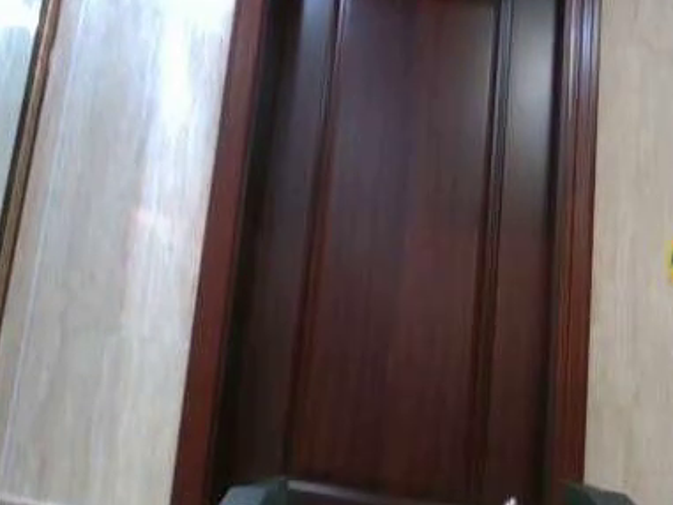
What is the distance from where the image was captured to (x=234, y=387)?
4.009ft

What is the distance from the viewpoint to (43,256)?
1.261 m

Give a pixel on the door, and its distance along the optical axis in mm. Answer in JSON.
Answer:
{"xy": [414, 226], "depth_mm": 1242}

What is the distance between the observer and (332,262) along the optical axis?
126.0 centimetres

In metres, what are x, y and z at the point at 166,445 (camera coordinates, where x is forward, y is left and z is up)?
(1.139, 0.325, -0.283)

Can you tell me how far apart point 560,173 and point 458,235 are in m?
0.230

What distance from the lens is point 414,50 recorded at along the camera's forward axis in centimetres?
132.2

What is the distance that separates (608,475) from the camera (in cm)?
98.8

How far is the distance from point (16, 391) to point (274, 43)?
0.765 meters

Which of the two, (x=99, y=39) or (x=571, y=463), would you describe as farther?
(x=99, y=39)

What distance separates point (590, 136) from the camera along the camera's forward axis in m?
1.112

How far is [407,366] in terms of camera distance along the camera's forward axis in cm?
118.2

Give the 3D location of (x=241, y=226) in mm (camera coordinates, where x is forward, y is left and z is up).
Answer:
(1213, 191, 38)

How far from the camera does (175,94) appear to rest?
128.6cm

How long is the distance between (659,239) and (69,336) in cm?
118.5

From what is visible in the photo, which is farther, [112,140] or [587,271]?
[112,140]

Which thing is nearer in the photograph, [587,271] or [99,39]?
[587,271]

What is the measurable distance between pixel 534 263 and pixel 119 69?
3.100ft
